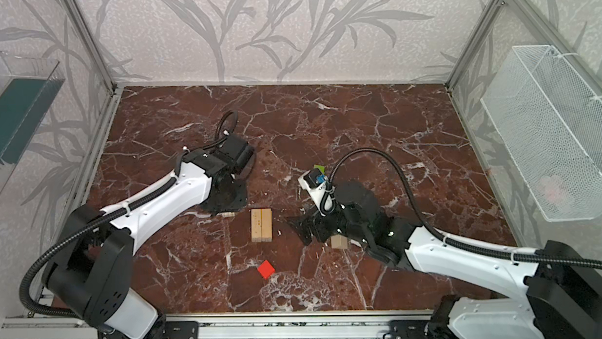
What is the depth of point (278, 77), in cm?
126.6
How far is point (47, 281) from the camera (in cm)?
45.9
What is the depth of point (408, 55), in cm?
120.5
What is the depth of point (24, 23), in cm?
85.2
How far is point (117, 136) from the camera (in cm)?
110.7
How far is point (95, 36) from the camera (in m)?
1.113
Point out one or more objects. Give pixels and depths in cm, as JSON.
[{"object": "red block", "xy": [266, 269], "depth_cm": 84.9}, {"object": "white wire basket", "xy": [585, 172], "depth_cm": 61.9}]
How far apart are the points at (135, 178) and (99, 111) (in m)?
0.357
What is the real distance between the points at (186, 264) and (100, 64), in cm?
70.5
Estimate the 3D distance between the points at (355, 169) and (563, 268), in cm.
57.3
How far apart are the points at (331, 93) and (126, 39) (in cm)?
69.0
